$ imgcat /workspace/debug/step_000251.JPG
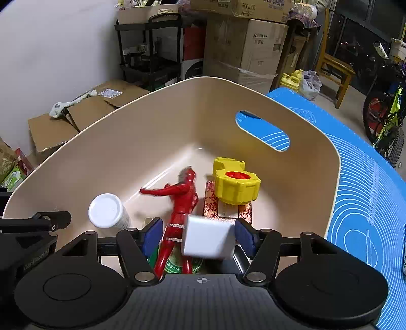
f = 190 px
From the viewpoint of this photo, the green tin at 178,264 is 18 cm away.
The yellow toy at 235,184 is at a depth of 18 cm.
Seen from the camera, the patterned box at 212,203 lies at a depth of 21 cm.
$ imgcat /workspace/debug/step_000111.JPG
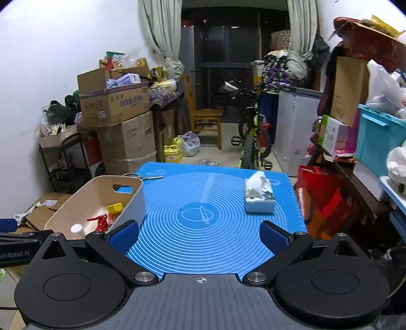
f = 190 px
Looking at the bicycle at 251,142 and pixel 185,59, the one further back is pixel 185,59.
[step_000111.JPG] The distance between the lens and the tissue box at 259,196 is 58 cm.
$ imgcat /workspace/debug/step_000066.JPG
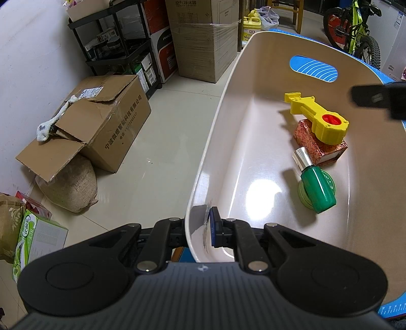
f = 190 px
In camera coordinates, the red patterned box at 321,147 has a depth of 21 cm.
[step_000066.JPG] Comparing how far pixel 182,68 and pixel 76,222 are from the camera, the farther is pixel 182,68.
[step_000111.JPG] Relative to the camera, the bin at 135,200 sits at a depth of 48 cm.
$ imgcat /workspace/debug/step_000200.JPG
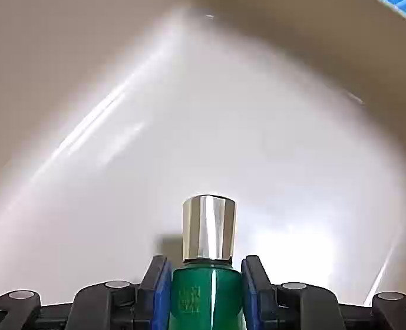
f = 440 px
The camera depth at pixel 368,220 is 22 cm.
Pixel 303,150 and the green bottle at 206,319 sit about 13 cm from each other.
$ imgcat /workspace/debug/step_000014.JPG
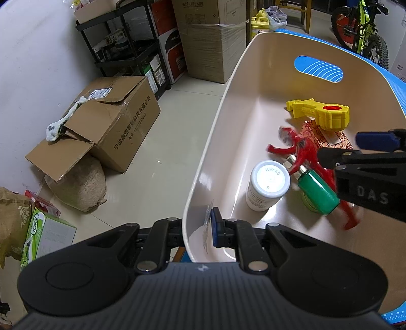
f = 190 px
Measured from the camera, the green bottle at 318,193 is 18 cm away.
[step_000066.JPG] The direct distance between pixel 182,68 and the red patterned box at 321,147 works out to 101 cm.
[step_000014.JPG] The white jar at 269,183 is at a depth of 16 cm.
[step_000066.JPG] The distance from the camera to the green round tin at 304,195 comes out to 20 cm.
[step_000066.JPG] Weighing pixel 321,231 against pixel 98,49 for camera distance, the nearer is pixel 321,231.
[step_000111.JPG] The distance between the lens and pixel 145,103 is 132 cm.
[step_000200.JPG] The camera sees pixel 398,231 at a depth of 21 cm.
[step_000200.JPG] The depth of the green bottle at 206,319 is 13 cm.
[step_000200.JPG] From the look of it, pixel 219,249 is 14 cm from the camera.
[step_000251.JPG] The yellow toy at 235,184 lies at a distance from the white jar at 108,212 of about 13 cm.
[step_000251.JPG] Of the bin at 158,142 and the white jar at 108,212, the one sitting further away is the bin.
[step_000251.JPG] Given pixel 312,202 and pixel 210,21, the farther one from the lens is pixel 210,21.
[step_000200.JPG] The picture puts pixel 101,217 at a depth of 20 cm.
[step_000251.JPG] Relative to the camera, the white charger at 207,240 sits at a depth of 15 cm.
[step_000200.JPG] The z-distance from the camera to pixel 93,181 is 21 cm.
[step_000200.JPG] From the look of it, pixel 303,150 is 23 cm from the camera.
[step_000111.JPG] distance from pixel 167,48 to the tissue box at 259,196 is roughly 201 cm
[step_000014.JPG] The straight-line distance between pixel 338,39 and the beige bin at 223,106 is 204 cm.
